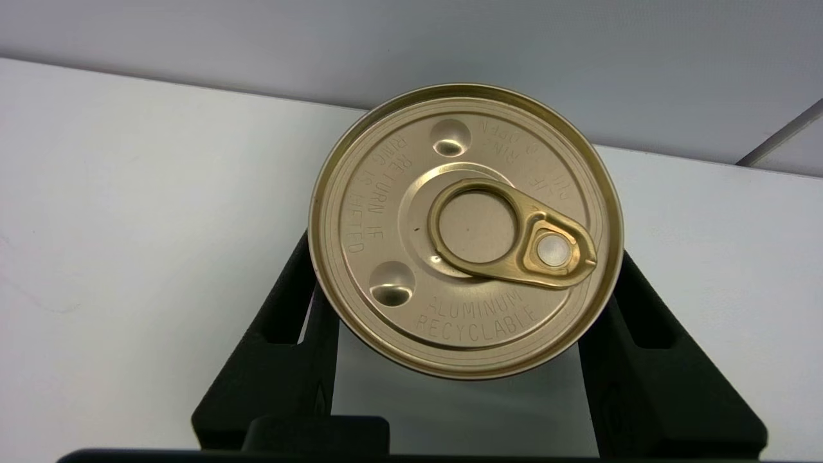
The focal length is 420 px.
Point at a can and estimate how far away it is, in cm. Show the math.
Pixel: (467, 216)
Edges: (308, 231), (622, 231)
Size in pixels = 622 - 308 = 314 px
Actual size: about 6.8 cm
Depth = focal length * actual size / size in pixels = 420 * 6.8 / 314 = 9.1 cm
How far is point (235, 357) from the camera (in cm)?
7.9
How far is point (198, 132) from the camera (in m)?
0.156
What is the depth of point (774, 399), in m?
0.111
